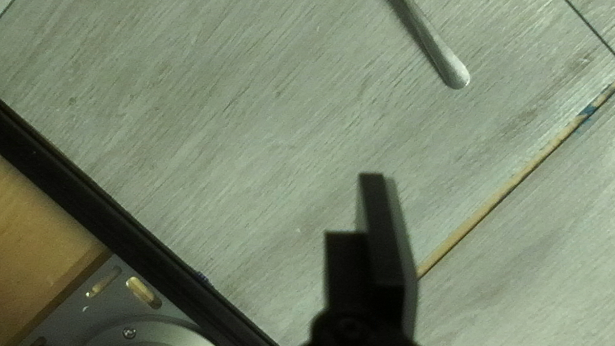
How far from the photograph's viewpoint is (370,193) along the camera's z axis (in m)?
0.14

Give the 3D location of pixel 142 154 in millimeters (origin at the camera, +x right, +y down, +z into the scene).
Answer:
(-107, -12, 448)

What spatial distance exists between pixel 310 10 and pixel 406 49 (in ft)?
0.21

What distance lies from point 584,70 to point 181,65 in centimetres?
25.6

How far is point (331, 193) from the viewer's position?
45.5 centimetres

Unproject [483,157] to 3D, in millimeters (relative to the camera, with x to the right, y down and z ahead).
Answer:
(115, -10, 450)

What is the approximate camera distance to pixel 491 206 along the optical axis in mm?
457

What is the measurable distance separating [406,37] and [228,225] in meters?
0.17

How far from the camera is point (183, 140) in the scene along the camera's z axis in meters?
0.45

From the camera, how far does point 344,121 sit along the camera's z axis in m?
0.45

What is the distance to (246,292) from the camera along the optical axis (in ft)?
1.54

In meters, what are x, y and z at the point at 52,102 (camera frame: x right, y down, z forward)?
(-0.163, -0.045, 0.441)

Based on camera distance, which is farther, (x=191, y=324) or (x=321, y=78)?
(x=191, y=324)

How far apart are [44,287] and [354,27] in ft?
0.89

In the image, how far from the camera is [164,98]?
44.1 cm

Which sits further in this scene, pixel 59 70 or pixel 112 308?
pixel 112 308

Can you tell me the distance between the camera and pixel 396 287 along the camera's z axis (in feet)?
0.36

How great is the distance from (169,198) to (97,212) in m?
0.05

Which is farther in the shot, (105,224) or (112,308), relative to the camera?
(112,308)

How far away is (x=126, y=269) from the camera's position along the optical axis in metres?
0.46

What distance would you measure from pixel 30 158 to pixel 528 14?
1.064 ft
